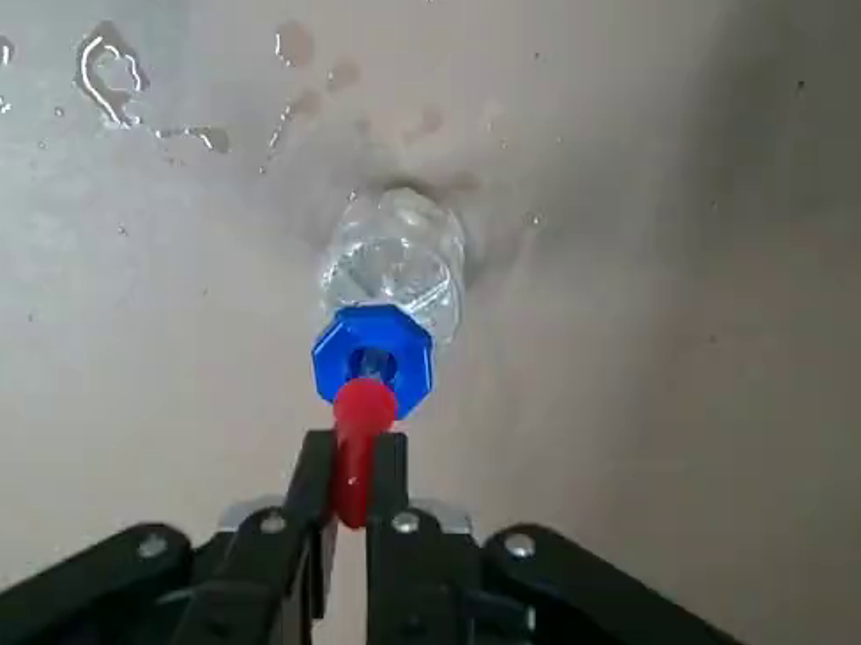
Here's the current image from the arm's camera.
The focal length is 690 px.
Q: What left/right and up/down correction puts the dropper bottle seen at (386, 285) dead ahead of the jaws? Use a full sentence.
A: In the plane normal to the approach direction, the tool must move to align with the dropper bottle seen at (386, 285) by 5mm right and 24mm up.
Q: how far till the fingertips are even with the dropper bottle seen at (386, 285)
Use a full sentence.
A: Only counting the approach direction, the dropper bottle seen at (386, 285) is forward of the fingertip plane by 85mm.
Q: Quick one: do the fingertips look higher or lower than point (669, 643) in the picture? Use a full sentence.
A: In the picture, the fingertips appear higher than point (669, 643).
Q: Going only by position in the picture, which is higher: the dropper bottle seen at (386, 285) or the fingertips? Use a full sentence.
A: In the picture, the dropper bottle seen at (386, 285) appears higher than the fingertips.
